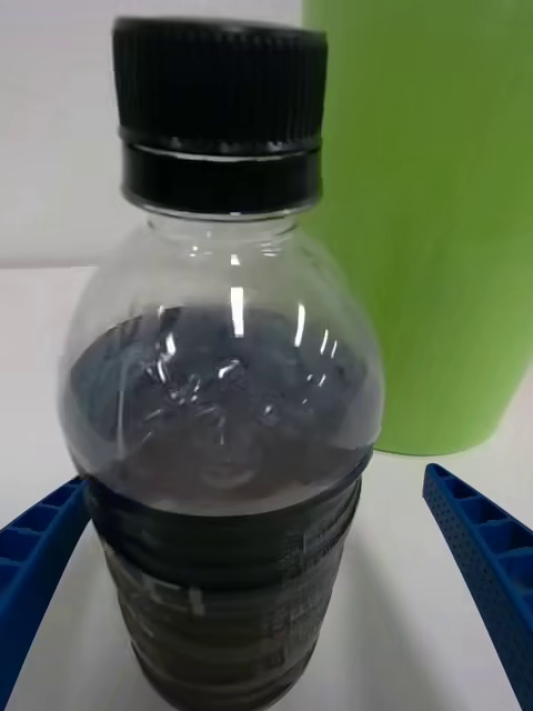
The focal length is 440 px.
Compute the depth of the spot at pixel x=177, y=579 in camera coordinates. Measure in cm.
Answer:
8.4 cm, roughly.
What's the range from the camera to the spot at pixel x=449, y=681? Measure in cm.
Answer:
Somewhere near 14.9 cm.
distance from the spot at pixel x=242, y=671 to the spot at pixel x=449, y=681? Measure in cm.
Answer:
approx 8.2 cm
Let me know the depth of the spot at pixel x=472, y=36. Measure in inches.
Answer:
Looks like 5.0 in.
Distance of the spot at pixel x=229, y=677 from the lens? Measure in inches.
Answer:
Estimated at 4.6 in.
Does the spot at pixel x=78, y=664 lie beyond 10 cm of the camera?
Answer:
yes
